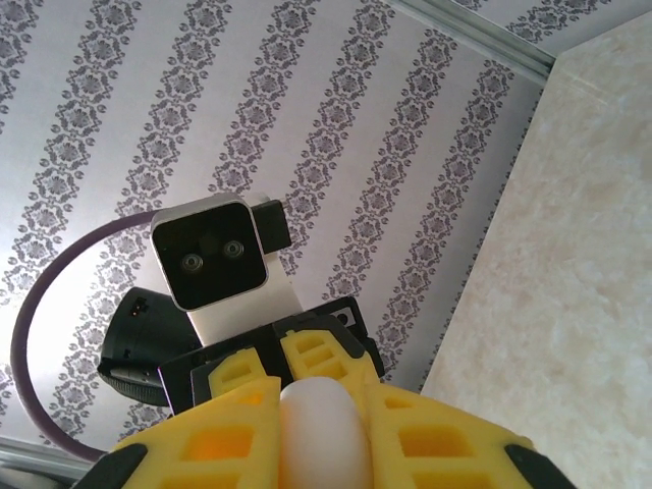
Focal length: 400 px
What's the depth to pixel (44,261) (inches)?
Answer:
27.1 inches, roughly.
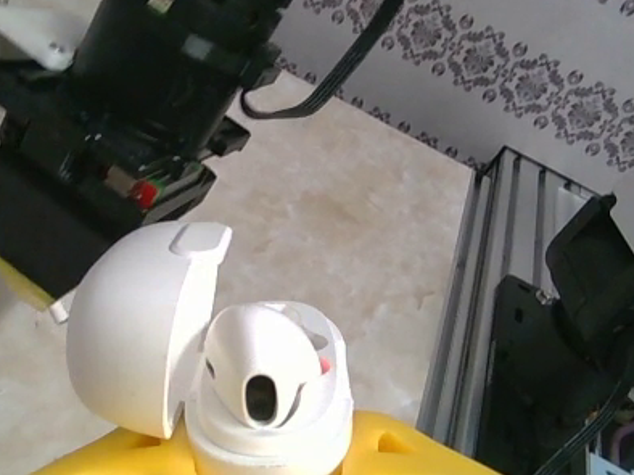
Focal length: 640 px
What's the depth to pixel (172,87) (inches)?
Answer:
8.0 inches, roughly.
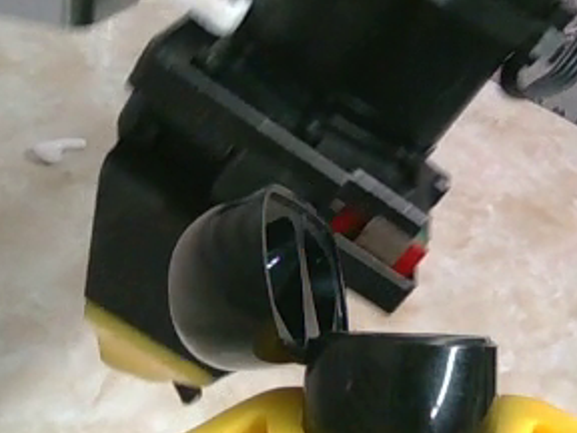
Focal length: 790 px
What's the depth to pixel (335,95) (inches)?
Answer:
6.3 inches, roughly.
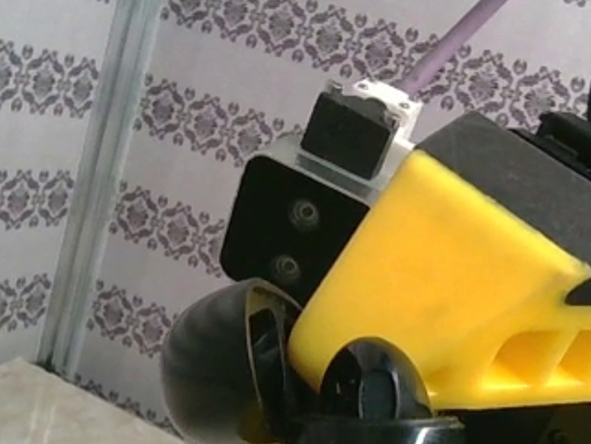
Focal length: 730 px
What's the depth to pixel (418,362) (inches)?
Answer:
3.8 inches, roughly.
